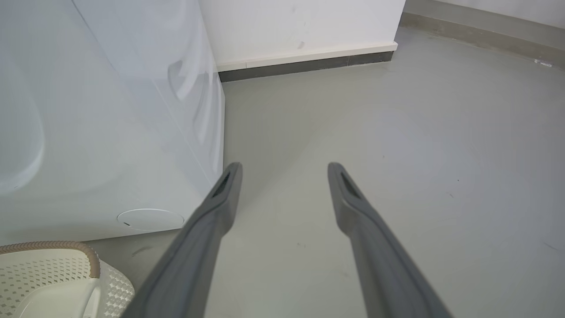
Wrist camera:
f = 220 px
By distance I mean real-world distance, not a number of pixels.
Give me the direct distance from the point at <318, 102> to the point at <214, 98>.
34.3 centimeters
Which is closer: the point at <192, 295>, the point at <110, 153>?
the point at <192, 295>
Could you estimate how much farther the point at <436, 46> is from the camera than the point at <41, 100>?
74.2 centimeters
Judging from the image, how far is the point at <110, 153> from the point at <158, 164>?
5.4 centimeters
does the point at <158, 164> exceed 21 centimeters in distance from the camera
yes
depth of the point at <214, 98>
60.4 centimeters
